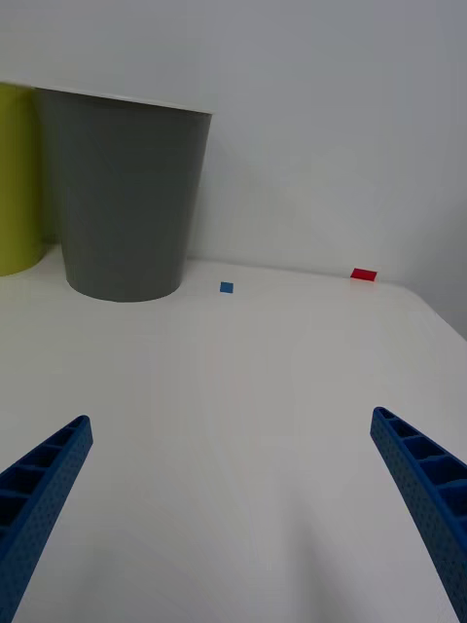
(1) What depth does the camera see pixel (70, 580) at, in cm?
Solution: 20.0 cm
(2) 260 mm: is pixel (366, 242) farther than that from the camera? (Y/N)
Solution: Y
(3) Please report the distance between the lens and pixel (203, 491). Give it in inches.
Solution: 9.9 in
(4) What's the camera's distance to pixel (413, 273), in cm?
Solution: 65.0 cm
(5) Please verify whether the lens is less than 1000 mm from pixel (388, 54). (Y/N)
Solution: Y
